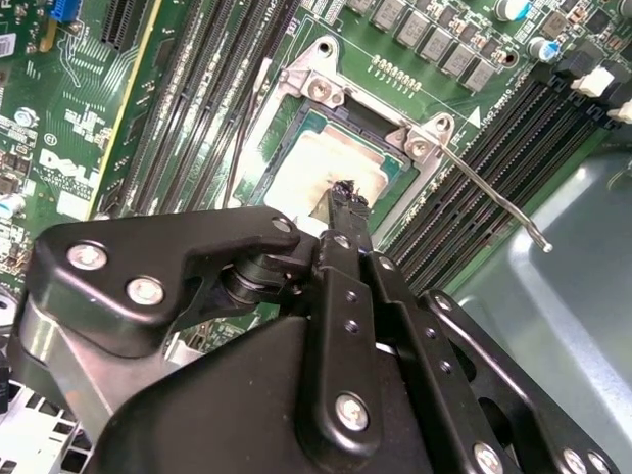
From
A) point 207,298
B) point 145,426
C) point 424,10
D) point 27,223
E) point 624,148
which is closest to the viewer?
point 145,426

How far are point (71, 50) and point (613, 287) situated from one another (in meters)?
0.217

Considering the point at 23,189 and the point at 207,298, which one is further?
the point at 23,189

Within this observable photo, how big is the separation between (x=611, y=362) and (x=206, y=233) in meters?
0.135

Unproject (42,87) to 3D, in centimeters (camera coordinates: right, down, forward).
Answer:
(-10.8, -5.9, 15.6)

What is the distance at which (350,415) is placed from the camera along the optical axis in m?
0.062

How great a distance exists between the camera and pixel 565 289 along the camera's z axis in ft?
0.527

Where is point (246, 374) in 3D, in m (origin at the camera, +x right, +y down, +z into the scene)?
(-0.012, 0.023, 0.068)

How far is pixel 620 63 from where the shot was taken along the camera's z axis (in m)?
0.153

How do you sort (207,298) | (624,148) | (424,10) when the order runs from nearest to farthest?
(207,298)
(424,10)
(624,148)

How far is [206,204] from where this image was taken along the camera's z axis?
18.2 centimetres

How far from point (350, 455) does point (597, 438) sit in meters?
0.111

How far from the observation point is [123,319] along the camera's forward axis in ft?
0.206

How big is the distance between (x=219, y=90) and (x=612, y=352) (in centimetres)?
16.7

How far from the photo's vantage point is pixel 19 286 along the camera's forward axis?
209mm

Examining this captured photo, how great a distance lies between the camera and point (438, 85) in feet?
0.512

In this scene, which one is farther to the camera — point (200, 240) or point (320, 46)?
point (320, 46)

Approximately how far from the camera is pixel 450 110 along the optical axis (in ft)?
0.528

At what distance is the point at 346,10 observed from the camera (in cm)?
14.3

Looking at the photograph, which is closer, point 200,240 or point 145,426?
point 145,426

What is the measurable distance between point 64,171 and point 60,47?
5.2cm

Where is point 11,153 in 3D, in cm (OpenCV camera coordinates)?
(-13.0, -3.6, 16.9)
